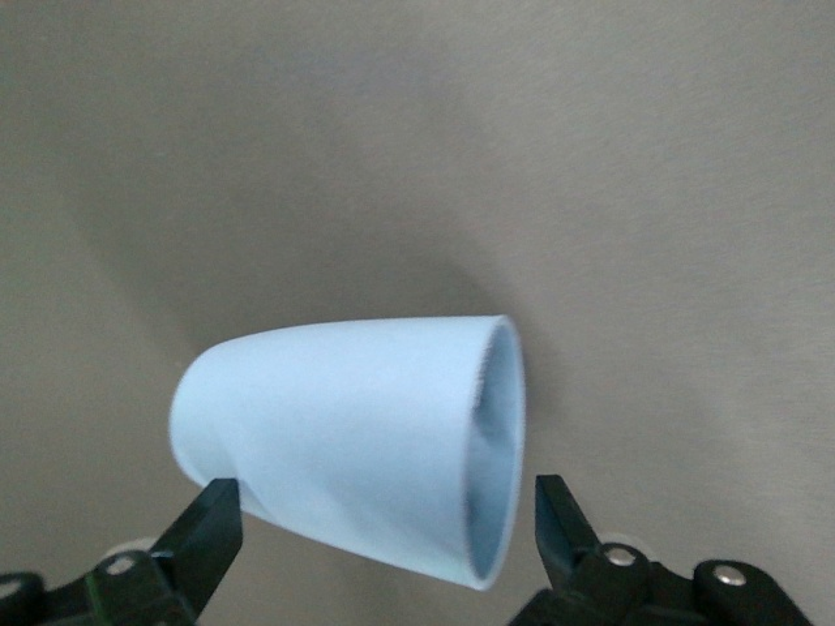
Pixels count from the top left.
fingers -> the light-blue cup at (352,437): lateral, vertical, depth? (in mm) A rough figure will do. Count right and up and forward as positive.
(-7, +34, -30)

